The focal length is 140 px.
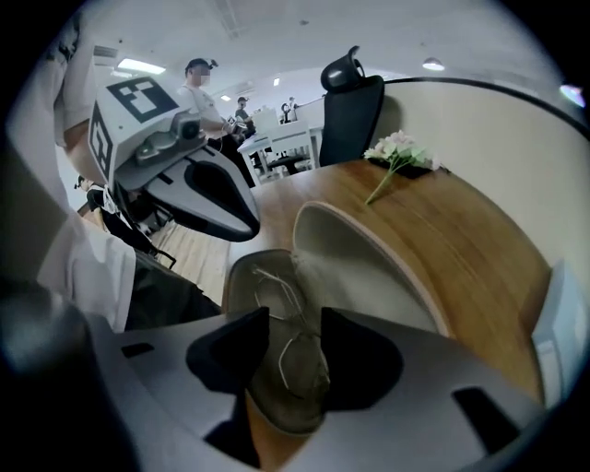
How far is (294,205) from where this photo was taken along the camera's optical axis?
27.6 centimetres

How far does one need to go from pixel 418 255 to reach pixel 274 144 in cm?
131.4

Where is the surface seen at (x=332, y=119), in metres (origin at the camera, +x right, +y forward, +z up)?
(0.196, 0.615, 0.650)

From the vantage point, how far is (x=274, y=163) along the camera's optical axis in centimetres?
86.2

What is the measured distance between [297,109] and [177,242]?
2628 millimetres

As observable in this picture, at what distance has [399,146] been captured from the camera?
26.8cm

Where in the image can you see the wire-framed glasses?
[300, 360]

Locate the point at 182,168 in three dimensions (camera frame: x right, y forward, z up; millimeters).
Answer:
(-104, 99, 64)

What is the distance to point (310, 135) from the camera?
108.9 centimetres

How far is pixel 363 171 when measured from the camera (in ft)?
1.042

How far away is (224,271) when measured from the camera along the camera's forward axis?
3.608ft

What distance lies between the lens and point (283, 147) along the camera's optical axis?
111.4 centimetres

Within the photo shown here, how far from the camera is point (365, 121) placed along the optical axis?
0.389 metres

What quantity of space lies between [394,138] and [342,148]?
0.353 meters

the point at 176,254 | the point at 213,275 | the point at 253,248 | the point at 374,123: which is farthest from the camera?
the point at 176,254

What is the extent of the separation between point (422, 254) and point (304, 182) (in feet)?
0.937

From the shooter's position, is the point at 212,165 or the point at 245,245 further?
the point at 245,245

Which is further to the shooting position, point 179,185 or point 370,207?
point 370,207
